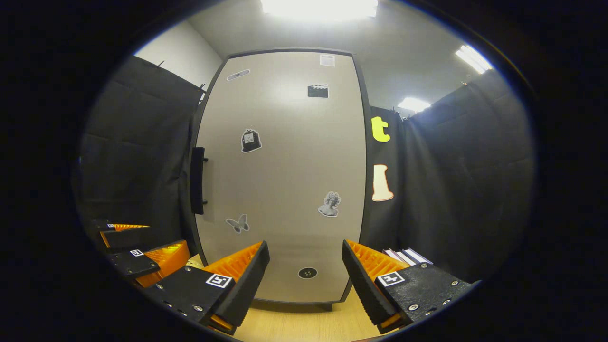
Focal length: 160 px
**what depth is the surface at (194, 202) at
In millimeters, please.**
239 mm

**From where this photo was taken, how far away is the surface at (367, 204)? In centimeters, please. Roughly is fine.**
27 cm

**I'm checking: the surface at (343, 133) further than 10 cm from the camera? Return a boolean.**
true

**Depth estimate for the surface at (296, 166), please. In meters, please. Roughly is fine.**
0.28 m

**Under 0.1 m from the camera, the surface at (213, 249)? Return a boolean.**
false

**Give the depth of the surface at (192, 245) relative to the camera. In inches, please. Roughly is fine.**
29 in

